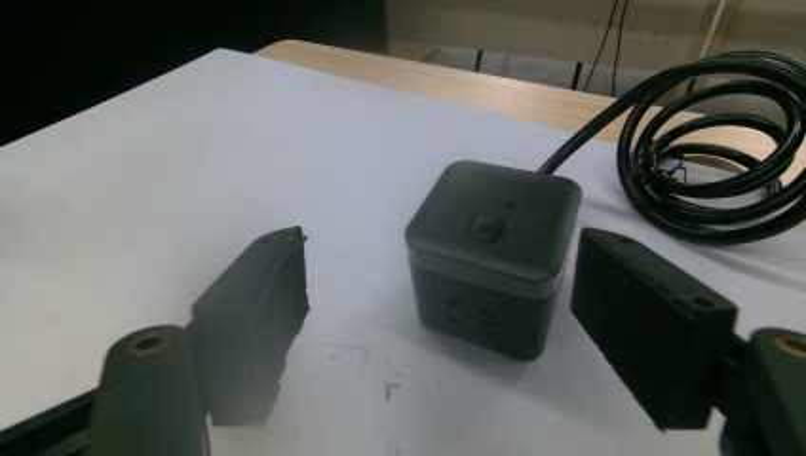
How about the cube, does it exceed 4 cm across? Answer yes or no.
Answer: yes
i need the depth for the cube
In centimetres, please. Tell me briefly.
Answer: I'd estimate 14.8 cm.
